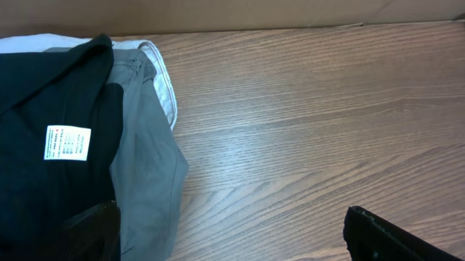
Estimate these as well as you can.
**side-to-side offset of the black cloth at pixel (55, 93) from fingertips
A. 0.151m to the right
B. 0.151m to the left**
B.

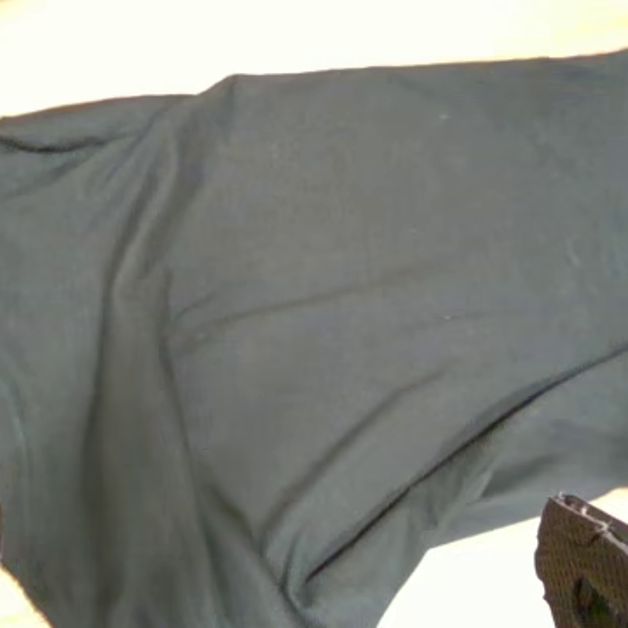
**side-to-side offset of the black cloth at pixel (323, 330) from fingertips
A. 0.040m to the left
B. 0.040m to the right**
B.

